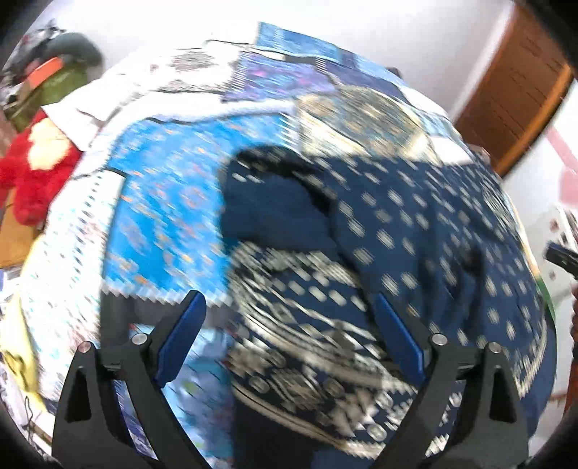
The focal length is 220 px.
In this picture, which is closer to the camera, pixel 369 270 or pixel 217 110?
pixel 369 270

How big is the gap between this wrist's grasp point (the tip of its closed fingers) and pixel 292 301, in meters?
0.07

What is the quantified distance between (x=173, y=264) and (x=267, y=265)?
102 millimetres

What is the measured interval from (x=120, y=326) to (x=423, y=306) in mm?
279

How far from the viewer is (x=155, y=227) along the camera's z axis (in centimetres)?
21.2

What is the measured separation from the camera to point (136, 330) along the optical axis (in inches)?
6.36

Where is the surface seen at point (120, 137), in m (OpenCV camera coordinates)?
(-0.245, -0.137, 0.231)

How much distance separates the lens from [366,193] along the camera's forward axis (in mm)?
216

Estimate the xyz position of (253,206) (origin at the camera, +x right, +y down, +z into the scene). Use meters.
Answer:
(-0.037, -0.027, 0.225)

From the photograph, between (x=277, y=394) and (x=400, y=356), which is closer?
(x=400, y=356)

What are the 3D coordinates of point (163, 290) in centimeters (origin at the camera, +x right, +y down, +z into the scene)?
(-12.7, 5.9, 19.2)

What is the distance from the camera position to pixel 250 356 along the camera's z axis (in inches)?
7.01

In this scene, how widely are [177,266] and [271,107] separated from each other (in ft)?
0.86

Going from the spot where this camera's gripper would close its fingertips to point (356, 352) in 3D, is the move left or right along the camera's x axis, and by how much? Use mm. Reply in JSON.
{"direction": "right", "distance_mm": 55}

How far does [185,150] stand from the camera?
27.6cm

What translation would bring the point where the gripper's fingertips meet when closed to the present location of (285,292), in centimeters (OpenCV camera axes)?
(-0.4, 2.2, 7.4)

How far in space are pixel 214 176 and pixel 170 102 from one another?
196 mm

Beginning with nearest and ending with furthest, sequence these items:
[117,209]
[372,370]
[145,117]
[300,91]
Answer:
[372,370], [117,209], [145,117], [300,91]

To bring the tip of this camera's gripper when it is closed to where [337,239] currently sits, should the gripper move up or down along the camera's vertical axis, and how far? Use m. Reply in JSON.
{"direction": "up", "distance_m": 0.028}

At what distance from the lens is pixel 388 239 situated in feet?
0.63

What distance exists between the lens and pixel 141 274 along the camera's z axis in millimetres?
181

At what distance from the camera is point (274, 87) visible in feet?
1.16

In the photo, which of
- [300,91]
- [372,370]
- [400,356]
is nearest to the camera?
[400,356]

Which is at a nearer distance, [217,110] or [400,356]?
[400,356]

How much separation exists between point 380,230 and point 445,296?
0.09 m

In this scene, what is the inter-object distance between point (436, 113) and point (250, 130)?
1.558 ft

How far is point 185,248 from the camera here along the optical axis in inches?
8.90
